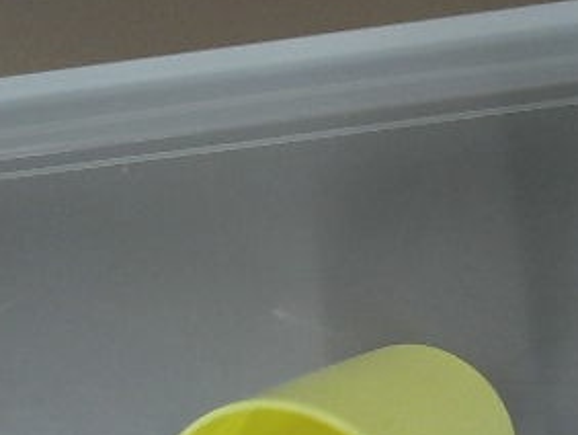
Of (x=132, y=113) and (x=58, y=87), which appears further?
(x=132, y=113)

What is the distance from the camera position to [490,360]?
28.8 cm

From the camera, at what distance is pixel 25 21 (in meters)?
0.297

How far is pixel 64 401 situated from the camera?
0.302 meters

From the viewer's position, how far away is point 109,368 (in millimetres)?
300

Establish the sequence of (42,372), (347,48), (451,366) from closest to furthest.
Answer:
(347,48)
(451,366)
(42,372)

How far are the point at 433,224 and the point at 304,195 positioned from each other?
0.040 metres

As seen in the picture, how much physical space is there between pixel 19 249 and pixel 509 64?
16.0 cm

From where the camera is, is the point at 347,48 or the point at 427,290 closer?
the point at 347,48

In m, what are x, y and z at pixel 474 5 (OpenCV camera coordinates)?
(0.056, -0.064, 0.283)

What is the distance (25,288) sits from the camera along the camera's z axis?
0.986 feet

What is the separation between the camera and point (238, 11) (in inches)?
11.41

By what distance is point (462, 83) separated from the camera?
0.927ft

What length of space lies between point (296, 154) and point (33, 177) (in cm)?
8.1

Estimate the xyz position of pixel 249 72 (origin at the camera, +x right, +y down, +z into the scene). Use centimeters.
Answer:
(-0.8, -2.9, 19.0)

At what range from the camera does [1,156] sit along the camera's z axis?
0.297 meters

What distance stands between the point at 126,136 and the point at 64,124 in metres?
0.019

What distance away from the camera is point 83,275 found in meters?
0.298

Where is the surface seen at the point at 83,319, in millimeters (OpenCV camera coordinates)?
(-63, 31, 299)

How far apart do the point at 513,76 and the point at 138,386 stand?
148mm

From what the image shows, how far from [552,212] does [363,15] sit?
0.270 ft

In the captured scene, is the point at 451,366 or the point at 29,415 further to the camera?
the point at 29,415

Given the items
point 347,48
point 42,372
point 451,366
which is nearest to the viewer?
point 347,48
